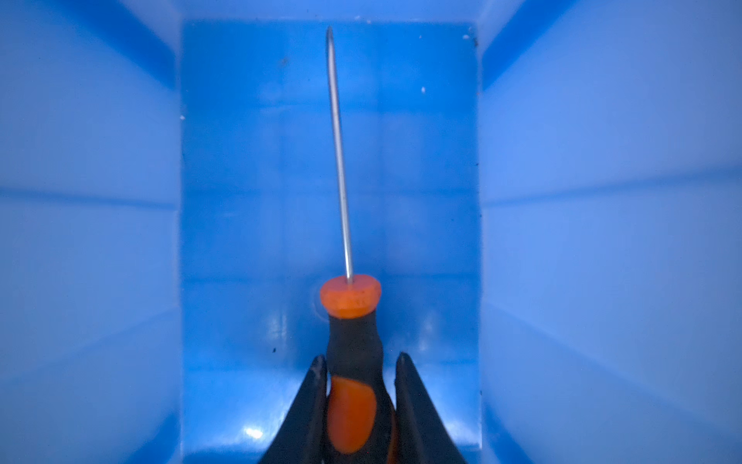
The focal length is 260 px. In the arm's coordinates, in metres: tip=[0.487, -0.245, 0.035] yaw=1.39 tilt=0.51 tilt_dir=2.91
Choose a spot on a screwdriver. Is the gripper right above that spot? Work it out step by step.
Screwdriver: pixel (359, 421)
Spot straight below the gripper: (362, 376)
Error right in the image ≈ -0.001 m
Error up in the image ≈ 0.002 m
Image right, in the arm's axes = (cos(yaw), sin(yaw)) = (cos(1.39), sin(1.39)) = (0.180, 0.984)
Image up, in the arm's axes = (-sin(yaw), cos(yaw)) = (-0.984, 0.180)
Move = error right · image right + error up · image up = -0.001 · (0.180, 0.984) + 0.002 · (-0.984, 0.180) = (-0.002, -0.001) m
Target = tip + move = (0.487, -0.245) + (-0.002, -0.001) = (0.485, -0.246) m
Length of the move = √((-0.002)² + (-0.001)²) = 0.002 m
Lined up (within 0.02 m)? 0.002 < 0.02, so yes
